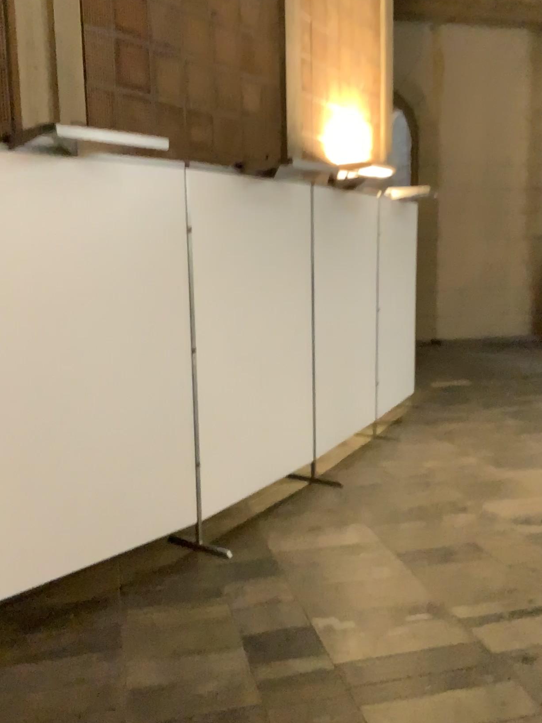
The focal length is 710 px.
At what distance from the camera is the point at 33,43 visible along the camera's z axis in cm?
308

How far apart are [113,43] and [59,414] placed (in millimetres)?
1806

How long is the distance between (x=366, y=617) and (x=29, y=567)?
1436mm

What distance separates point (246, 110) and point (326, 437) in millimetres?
2208

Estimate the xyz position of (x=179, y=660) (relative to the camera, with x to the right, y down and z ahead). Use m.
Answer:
(-0.34, 1.13, 2.71)

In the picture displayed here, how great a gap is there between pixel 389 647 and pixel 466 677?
1.04 feet

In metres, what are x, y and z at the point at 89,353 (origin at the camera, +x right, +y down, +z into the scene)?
(-0.80, -0.03, 3.14)

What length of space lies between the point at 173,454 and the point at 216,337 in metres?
0.65

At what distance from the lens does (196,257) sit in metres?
3.58

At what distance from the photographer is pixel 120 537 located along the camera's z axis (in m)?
3.37

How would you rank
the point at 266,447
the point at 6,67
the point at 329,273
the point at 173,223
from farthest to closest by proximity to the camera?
1. the point at 329,273
2. the point at 266,447
3. the point at 173,223
4. the point at 6,67

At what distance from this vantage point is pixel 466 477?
4.67 meters

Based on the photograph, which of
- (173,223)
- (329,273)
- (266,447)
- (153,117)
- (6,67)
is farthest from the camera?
(329,273)

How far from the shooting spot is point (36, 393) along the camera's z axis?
2.97 metres

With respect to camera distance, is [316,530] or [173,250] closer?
[173,250]

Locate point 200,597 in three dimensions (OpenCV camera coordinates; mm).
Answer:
(-317, 1053, 3202)

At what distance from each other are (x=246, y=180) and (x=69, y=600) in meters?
2.30

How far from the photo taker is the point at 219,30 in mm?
4114

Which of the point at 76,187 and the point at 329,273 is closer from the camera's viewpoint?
the point at 76,187

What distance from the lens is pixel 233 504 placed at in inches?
158

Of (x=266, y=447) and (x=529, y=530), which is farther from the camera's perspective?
(x=266, y=447)

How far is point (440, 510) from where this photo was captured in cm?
413

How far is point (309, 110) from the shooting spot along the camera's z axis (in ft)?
15.7
